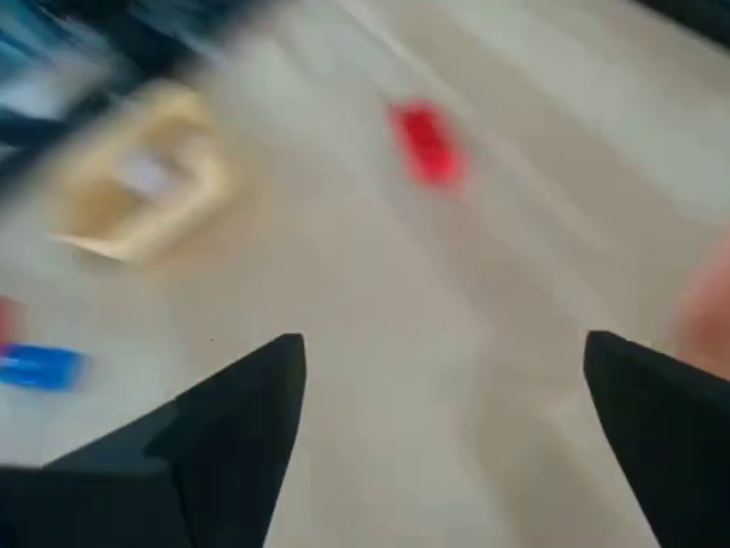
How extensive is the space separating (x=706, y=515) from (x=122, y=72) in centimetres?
63.4

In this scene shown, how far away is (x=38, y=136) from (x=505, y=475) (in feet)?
1.991

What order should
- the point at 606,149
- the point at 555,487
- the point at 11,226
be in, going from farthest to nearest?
the point at 11,226, the point at 606,149, the point at 555,487

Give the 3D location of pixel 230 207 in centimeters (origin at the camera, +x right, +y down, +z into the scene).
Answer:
(-11.3, -5.6, 42.8)

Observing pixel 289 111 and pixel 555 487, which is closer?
pixel 555 487

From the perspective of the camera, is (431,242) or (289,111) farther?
(289,111)

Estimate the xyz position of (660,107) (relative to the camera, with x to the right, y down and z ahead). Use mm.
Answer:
(194, -109, 304)

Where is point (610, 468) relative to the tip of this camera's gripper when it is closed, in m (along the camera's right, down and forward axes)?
(0.103, 0.079, 0.126)

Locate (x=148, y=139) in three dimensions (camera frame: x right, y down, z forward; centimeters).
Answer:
(-19.5, -12.2, 46.0)

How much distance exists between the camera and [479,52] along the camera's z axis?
39.0cm

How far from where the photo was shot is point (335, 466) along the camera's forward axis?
29.4 centimetres

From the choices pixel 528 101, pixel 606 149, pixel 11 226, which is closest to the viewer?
pixel 606 149

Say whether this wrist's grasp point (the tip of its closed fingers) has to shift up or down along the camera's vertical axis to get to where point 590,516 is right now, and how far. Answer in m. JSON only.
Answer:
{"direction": "down", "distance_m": 0.100}

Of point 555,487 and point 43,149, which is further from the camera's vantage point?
point 43,149

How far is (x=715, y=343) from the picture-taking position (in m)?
0.236

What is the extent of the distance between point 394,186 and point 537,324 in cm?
15.0

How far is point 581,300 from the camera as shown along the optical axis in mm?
274

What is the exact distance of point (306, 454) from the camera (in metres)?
0.305

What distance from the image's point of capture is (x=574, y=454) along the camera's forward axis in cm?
24.4

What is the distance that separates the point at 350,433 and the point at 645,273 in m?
0.196

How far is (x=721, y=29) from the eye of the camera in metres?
0.305

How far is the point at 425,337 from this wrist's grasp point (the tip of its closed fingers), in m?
0.200

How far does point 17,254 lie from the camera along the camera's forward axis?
1.729 feet

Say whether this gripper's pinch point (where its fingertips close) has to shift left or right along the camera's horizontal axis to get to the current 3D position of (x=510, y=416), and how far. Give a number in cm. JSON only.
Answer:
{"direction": "right", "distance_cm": 6.1}

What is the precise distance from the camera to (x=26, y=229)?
1.773 ft

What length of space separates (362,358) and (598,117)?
22.6cm

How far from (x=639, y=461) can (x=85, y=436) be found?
0.406 meters
